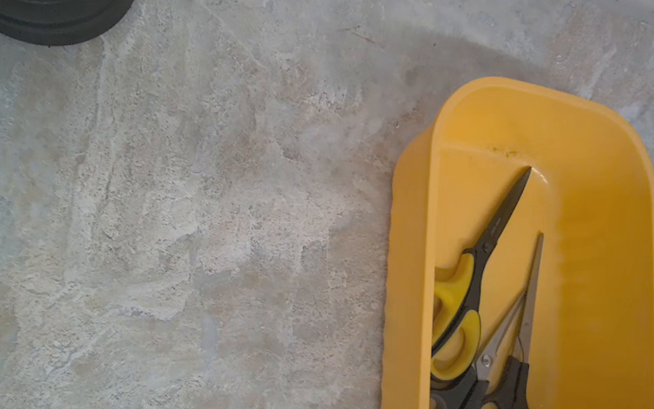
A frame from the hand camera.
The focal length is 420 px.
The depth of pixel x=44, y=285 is 20.8 centimetres.
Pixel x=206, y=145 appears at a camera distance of 25.5 centimetres.
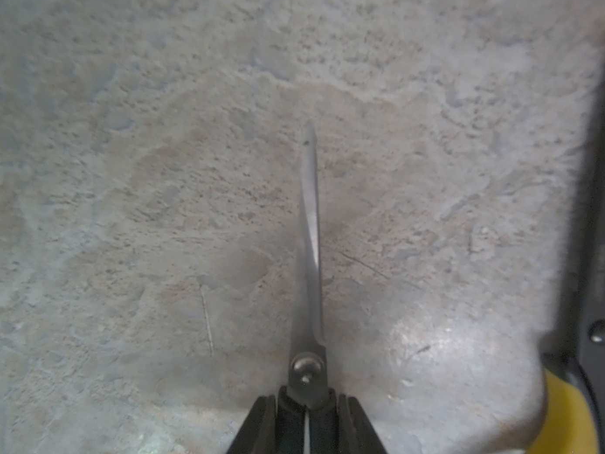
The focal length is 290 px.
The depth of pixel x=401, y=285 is 8.5 centimetres.
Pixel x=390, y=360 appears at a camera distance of 9.0 centimetres.
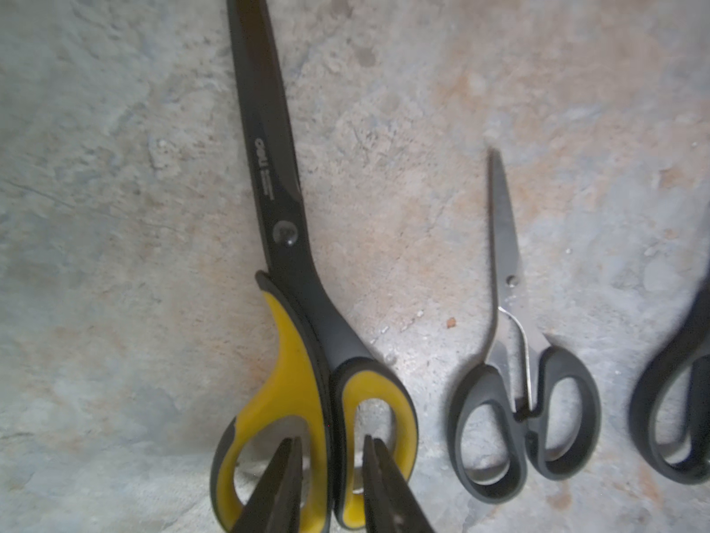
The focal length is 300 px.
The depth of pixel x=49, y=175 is 7.3 centimetres.
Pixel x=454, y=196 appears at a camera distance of 9.3 centimetres.
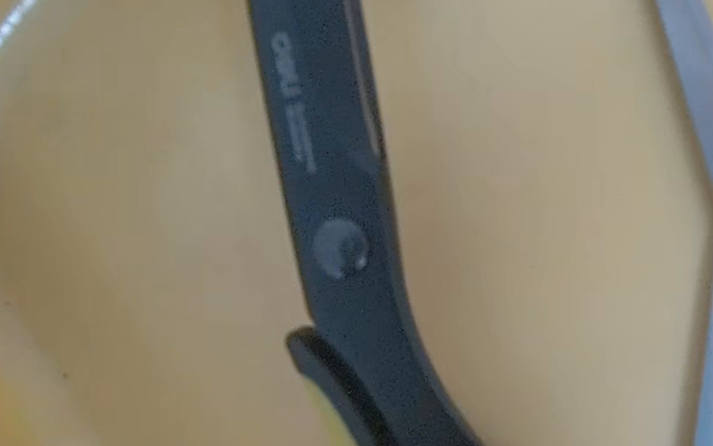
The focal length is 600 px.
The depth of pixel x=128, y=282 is 11.2 centimetres.
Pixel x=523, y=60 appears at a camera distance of 8.9 centimetres.
